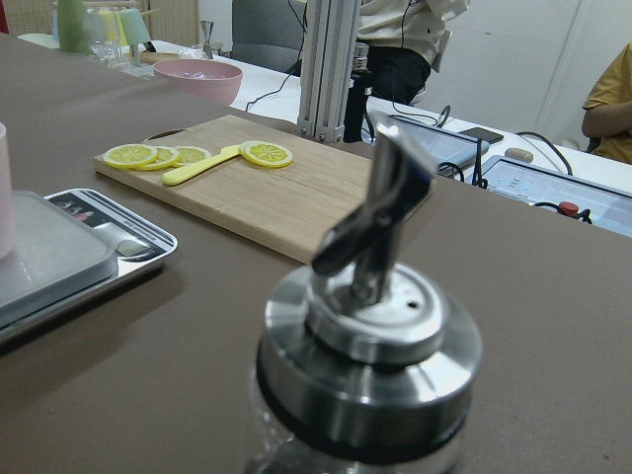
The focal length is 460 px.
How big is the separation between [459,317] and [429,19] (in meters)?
1.61

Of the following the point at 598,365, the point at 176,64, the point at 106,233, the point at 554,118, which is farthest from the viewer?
the point at 554,118

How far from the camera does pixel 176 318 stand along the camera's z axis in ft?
1.09

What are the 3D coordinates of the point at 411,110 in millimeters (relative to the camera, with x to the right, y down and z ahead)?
(261, -349, 1269)

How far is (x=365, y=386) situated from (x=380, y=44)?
159.4 cm

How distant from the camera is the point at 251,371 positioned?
299mm

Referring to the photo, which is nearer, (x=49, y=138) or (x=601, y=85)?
(x=49, y=138)

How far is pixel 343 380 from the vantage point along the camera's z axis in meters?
0.09

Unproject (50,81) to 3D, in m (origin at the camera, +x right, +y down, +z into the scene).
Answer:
(-0.462, -0.267, 0.789)

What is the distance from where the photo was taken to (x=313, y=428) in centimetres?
9.5

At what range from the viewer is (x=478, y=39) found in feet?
7.36

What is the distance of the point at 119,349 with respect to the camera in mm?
303

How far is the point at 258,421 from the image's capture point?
4.28 inches

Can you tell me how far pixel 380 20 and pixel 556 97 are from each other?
112.6 cm

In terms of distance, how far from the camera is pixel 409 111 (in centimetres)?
125.5

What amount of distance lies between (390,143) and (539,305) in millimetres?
369

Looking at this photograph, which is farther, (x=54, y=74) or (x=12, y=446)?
(x=54, y=74)

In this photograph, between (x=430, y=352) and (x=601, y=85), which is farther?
(x=601, y=85)

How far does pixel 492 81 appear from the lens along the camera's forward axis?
228.1cm

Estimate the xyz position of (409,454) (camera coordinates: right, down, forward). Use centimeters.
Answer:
(1.9, 4.6, 9.6)

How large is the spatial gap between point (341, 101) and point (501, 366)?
0.44 meters

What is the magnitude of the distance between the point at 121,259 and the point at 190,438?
158 mm

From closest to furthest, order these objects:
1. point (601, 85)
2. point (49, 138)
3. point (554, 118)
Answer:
point (49, 138), point (601, 85), point (554, 118)
